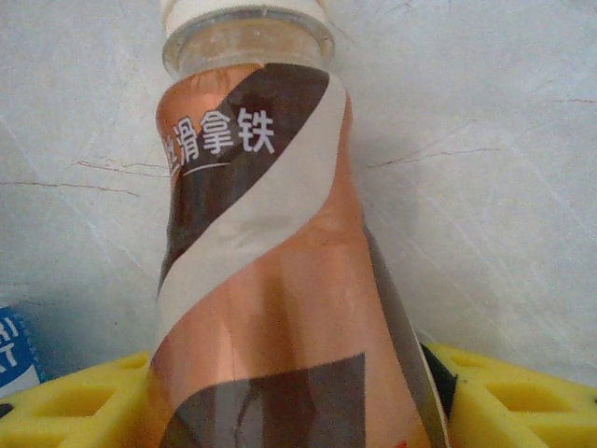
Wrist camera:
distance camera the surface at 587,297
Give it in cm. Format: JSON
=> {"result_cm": 8.6}
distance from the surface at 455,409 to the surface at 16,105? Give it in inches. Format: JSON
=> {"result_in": 5.4}
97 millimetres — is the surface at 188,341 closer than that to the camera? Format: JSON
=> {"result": true}
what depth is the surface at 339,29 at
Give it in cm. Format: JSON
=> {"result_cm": 8.8}
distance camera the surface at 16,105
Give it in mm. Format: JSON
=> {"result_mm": 106}
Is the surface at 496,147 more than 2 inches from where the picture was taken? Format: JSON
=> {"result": true}
